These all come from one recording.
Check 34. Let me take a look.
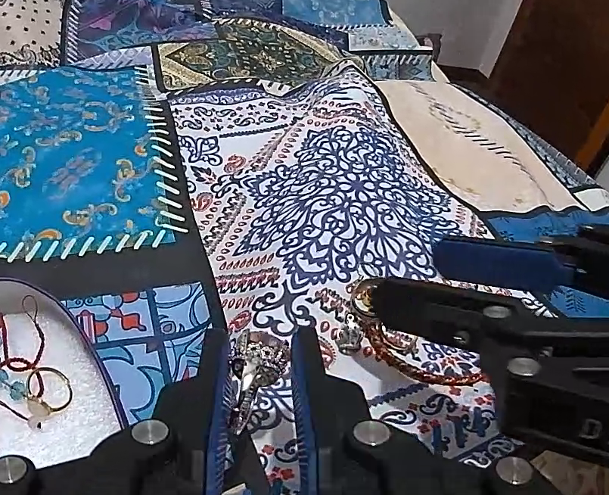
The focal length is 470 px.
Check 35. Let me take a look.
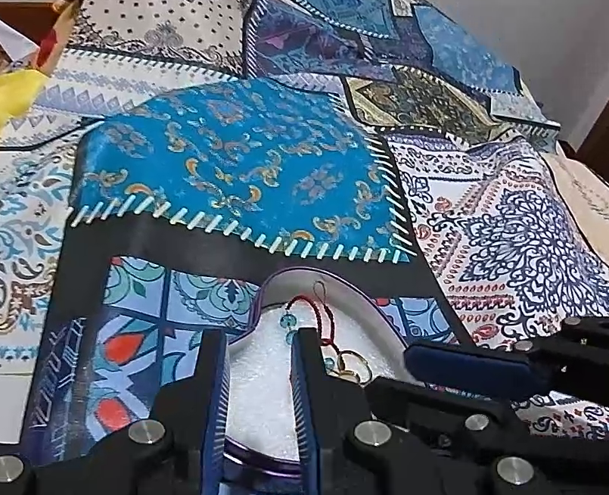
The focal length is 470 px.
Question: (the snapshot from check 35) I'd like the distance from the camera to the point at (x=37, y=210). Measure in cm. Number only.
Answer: 22.8

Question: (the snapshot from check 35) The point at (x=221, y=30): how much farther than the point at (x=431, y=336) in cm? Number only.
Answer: 28.1

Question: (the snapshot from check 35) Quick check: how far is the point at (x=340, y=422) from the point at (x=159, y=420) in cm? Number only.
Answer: 3.6

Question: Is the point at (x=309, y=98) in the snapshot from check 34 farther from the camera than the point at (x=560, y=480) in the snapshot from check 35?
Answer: yep

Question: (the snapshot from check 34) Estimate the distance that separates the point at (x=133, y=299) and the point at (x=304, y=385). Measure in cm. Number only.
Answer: 14.4

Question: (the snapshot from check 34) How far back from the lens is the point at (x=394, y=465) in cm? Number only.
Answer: 7.3

